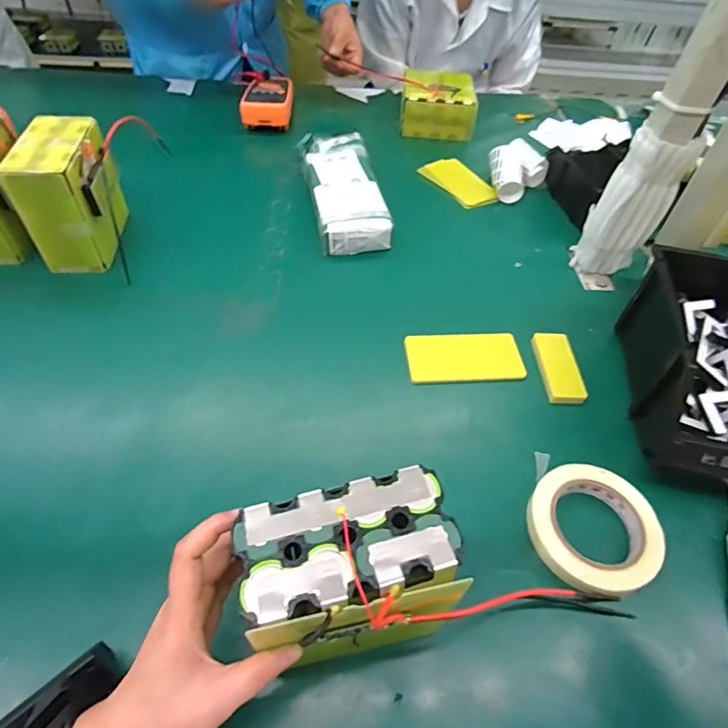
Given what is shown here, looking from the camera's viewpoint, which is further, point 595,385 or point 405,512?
point 595,385

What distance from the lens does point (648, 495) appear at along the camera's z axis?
47.3cm

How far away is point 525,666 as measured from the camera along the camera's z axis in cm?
38.9

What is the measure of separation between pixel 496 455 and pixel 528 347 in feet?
0.53

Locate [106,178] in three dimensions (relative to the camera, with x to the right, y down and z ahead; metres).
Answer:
(-0.328, -0.237, 0.615)

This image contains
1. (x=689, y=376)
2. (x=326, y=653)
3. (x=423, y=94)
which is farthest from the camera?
(x=423, y=94)

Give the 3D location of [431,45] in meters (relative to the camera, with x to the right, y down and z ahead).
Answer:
(0.163, -0.763, 1.131)

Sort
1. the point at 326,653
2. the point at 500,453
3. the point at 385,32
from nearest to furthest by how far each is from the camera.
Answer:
the point at 326,653, the point at 500,453, the point at 385,32

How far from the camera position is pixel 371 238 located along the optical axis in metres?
0.68

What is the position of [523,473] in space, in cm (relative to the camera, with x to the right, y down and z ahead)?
(16.2, 11.1, 48.6)

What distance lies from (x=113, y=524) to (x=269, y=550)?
0.764 ft

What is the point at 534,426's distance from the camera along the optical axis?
20.61 inches

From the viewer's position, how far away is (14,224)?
622mm

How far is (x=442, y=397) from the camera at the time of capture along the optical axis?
0.55 meters

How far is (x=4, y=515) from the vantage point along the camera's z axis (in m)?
0.45

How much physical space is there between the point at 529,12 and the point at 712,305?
37.45 inches

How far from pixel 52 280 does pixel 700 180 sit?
86.4 centimetres

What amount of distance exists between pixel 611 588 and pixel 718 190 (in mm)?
520

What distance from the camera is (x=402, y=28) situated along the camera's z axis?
111.3 cm

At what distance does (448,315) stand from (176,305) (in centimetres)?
34.7

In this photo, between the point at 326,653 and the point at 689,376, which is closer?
the point at 326,653

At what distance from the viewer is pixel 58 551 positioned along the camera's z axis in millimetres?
431

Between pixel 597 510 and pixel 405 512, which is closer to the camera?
pixel 405 512
